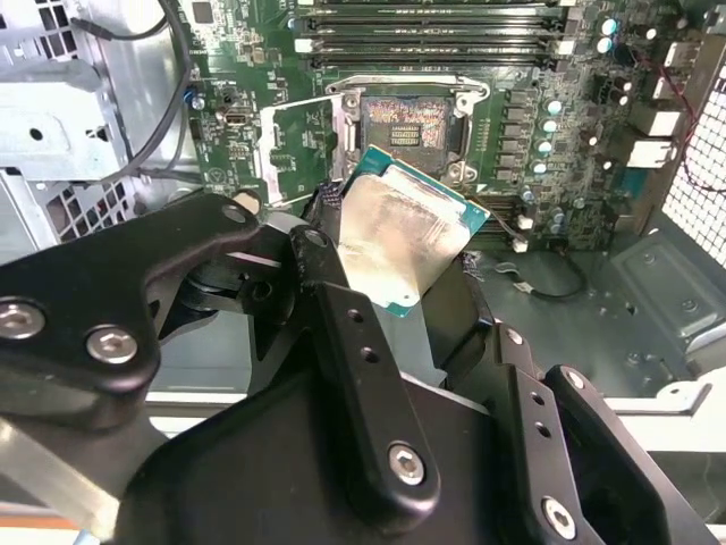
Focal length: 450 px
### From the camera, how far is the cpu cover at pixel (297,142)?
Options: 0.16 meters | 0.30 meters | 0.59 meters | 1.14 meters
0.30 meters

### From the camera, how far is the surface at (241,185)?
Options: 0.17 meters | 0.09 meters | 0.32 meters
0.32 meters

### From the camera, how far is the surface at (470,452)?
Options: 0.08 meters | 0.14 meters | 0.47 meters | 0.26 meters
0.08 meters

